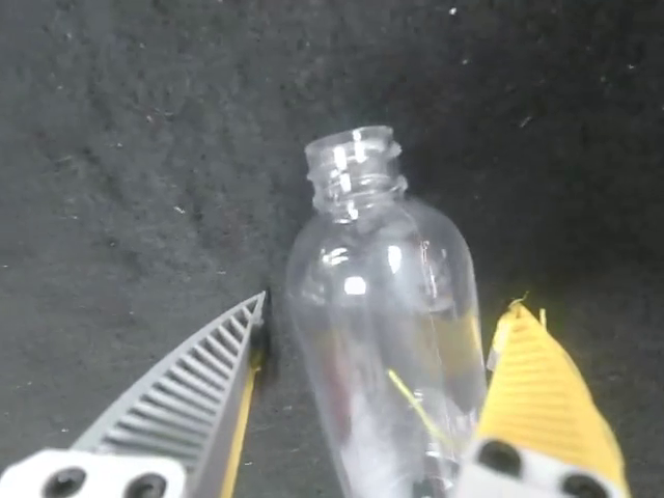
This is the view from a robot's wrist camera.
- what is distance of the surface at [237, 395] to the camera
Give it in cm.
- 10.1 centimetres.
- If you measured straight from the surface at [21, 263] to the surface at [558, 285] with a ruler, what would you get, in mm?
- 158 millimetres.
